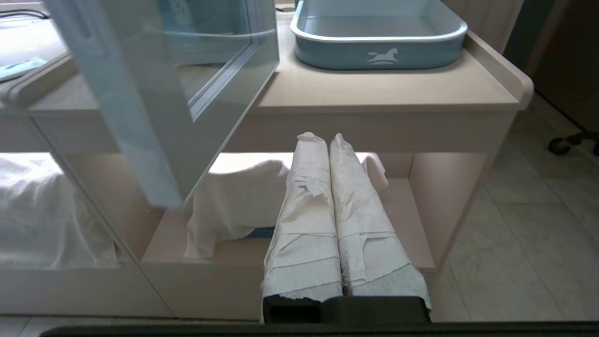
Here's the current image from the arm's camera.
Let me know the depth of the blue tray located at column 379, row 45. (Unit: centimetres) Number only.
54.7
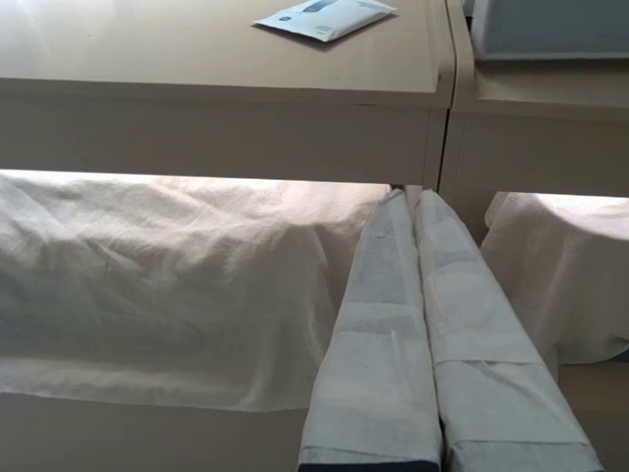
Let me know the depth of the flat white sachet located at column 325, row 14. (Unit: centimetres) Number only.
60.6
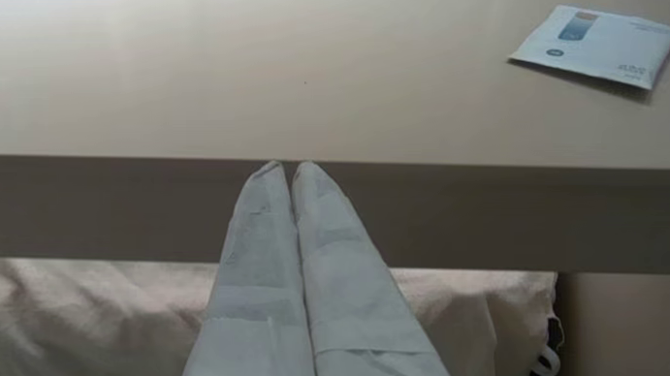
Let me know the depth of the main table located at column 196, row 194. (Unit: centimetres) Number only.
40.8
